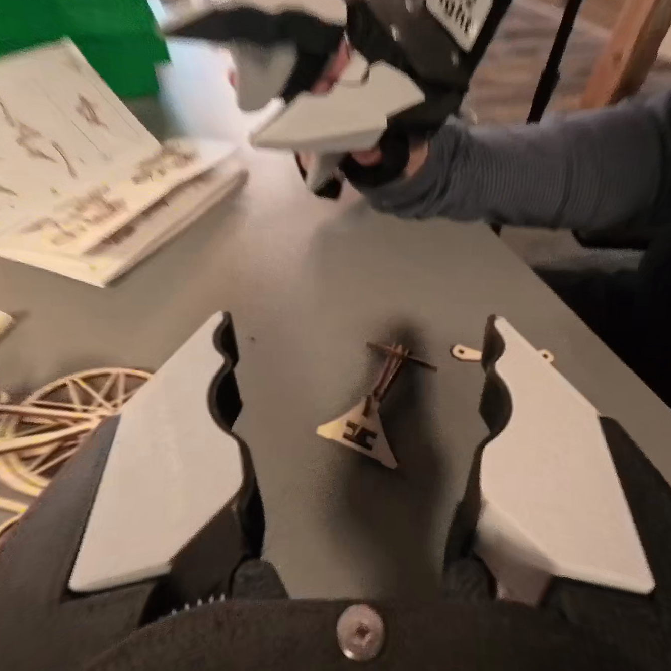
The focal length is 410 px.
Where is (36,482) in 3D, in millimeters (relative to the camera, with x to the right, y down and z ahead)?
(-109, 55, 156)

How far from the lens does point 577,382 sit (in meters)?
0.209

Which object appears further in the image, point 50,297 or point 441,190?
point 441,190

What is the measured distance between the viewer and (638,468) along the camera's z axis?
71 millimetres

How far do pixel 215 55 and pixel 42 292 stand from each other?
43.8 cm

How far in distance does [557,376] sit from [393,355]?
12.0cm

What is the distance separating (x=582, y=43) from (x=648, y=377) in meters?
3.894

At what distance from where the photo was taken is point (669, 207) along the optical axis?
0.319 metres

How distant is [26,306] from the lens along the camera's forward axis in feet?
0.805

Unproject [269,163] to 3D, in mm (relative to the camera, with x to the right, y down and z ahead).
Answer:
(-54, -146, 362)

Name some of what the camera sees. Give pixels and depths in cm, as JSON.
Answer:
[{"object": "matte grey counter", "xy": [343, 280], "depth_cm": 26.3}]

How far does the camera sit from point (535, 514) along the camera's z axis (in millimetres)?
64

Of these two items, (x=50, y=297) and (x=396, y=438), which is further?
(x=50, y=297)

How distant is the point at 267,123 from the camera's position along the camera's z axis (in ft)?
0.534

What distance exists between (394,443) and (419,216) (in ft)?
0.626

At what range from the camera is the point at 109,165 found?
1.107 ft

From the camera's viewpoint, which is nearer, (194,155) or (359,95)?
(359,95)

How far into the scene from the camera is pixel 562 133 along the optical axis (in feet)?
1.004
